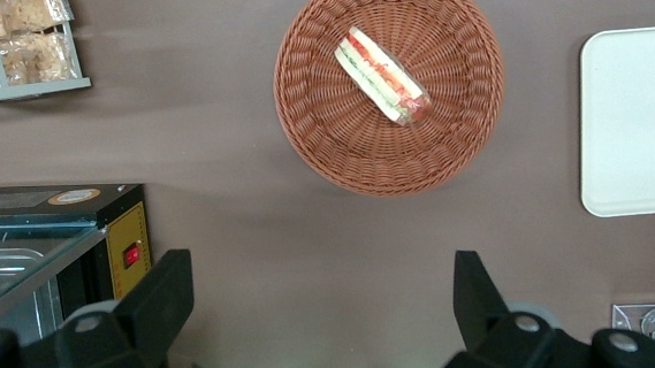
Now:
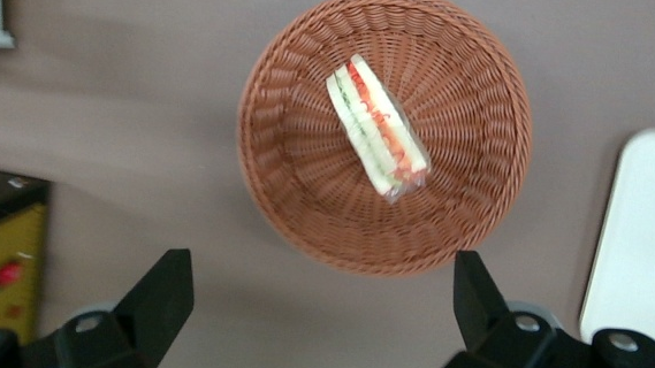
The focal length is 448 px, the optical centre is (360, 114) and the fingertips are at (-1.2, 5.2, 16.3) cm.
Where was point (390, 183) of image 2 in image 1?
[399, 111]
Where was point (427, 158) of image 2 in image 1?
[424, 91]
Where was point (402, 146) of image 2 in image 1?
[401, 83]
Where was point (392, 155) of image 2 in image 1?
[396, 92]
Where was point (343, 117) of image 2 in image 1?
[353, 75]
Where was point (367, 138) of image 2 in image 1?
[375, 85]
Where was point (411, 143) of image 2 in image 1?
[407, 79]
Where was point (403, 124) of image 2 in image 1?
[399, 68]
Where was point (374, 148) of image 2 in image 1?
[381, 90]
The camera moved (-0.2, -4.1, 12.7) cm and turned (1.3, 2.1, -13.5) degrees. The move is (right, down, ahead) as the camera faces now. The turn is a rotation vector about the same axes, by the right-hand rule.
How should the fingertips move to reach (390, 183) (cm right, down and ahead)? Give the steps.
Match in image 1: (399, 111)
Lens distortion: small
With the camera's turn undone = (399, 111) rotated by (-1.3, -2.1, 13.5) degrees = (381, 128)
Shift in y = 128 - 183 = -55 px
Pixels from centre = 128 - 114 = 14 px
Depth = (focal length × move down - pixels from centre × move ahead) / shift = (448 × (-4.1) - 14 × 12.7) / (-55) = (-1836.8 - 177.8) / (-55) = -2014.6 / (-55) = 36.6 cm
Right of the camera = (x - centre x) × depth / focal length = (390 - 360) × 36.6 / 448 = 2.5 cm
Down from the camera = (y - centre y) × depth / focal length = (183 - 114) × 36.6 / 448 = 5.6 cm
From the fingertips = (right, down, depth) - fingertips = (2.5, 5.6, 36.6) - (-1.2, 5.2, 16.3) = (3.7, 0.4, 20.3) cm
Would closing now pinch that exact spot? no
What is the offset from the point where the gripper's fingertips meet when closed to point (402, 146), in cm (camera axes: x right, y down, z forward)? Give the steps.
Match in image 1: (401, 83)
Lens distortion: small
With the camera's turn undone = (401, 83) rotated by (-1.3, -2.1, 13.5) degrees = (389, 102)
Shift in y = 102 - 146 = -44 px
Pixels from centre = 102 - 114 = -12 px
Depth = (focal length × move down - pixels from centre × move ahead) / shift = (448 × (-4.1) - (-12) × 12.7) / (-44) = (-1836.8 - (-152.4)) / (-44) = -1684.4 / (-44) = 38.3 cm
Right of the camera = (x - centre x) × depth / focal length = (402 - 360) × 38.3 / 448 = 3.6 cm
Down from the camera = (y - centre y) × depth / focal length = (146 - 114) × 38.3 / 448 = 2.7 cm
From the fingertips = (right, down, depth) - fingertips = (3.6, 2.7, 38.3) - (-1.2, 5.2, 16.3) = (4.8, -2.5, 22.0) cm
Would closing now pinch that exact spot? no
